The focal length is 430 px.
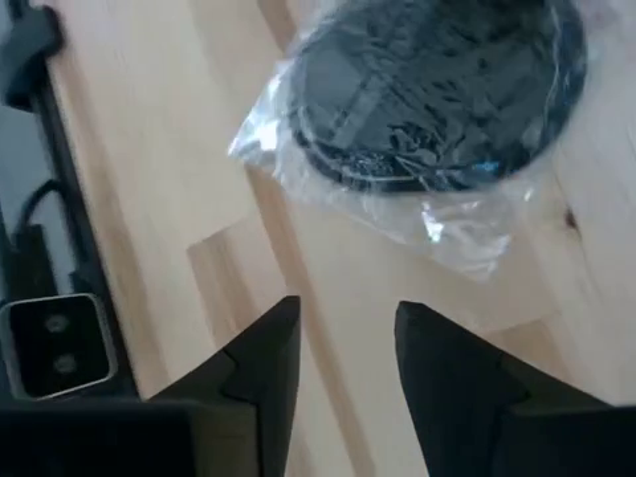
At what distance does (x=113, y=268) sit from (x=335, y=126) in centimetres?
13.4

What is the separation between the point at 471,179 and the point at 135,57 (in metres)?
0.169

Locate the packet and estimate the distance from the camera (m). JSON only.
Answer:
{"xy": [427, 98], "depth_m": 0.142}

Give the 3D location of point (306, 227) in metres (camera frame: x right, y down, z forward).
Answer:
(-0.004, -0.004, 0.166)

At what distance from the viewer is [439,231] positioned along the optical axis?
14.5cm

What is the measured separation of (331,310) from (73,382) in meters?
0.117

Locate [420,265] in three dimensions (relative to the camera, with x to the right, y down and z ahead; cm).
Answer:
(3.5, 0.9, 14.7)

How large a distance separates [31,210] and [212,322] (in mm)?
115

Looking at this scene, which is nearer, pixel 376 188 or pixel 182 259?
pixel 376 188

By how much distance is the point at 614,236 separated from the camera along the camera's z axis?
0.124 metres

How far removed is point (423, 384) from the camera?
0.085 m

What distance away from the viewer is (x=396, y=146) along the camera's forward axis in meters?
0.147

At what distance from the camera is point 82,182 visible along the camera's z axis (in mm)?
223

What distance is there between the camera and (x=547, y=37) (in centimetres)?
12.9

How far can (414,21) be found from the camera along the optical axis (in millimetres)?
142

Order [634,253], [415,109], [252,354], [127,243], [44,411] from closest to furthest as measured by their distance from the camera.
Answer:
[44,411] → [252,354] → [634,253] → [415,109] → [127,243]

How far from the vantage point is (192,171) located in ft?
0.625

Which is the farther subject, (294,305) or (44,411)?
(294,305)
